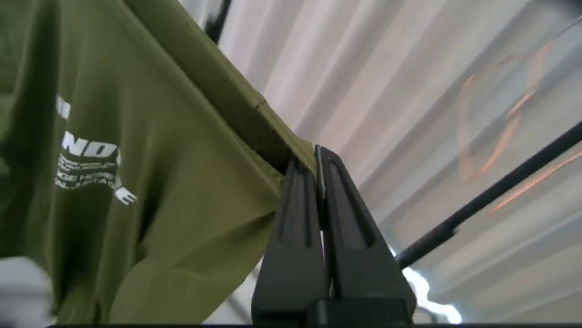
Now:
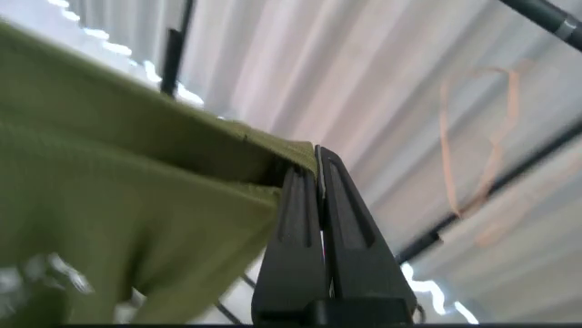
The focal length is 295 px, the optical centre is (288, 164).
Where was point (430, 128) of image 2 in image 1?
[453, 140]
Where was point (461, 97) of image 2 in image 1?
[486, 110]
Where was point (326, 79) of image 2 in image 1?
[351, 87]
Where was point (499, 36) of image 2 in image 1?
[529, 51]
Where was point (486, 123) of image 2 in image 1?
[511, 138]
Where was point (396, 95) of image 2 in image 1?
[419, 105]
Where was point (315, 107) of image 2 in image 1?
[338, 114]
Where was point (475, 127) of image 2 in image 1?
[499, 142]
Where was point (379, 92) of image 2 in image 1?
[403, 101]
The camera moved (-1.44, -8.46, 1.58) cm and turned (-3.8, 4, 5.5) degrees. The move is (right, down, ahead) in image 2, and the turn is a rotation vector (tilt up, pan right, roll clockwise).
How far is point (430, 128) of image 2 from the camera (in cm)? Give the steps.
Match in image 1: (453, 140)
Lens distortion: small
With the camera's turn undone = (453, 140) rotated by (3.8, -4, -5.5) degrees = (424, 107)
Disparity in y = 107 - 128 = -21 px
Pixels from centre = 107 - 164 = -57 px
Depth = (focal length · move down - pixels from centre · move ahead) / disparity = (295 · (-8.46) - (-57) · 1.58) / (-21) = (-2495.7 - (-90.06)) / (-21) = -2405.64 / (-21) = 114.6 cm
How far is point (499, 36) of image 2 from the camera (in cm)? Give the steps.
Match in image 1: (529, 51)
Lens distortion: too large to triangulate
Depth by eye ≈ 92.6 cm
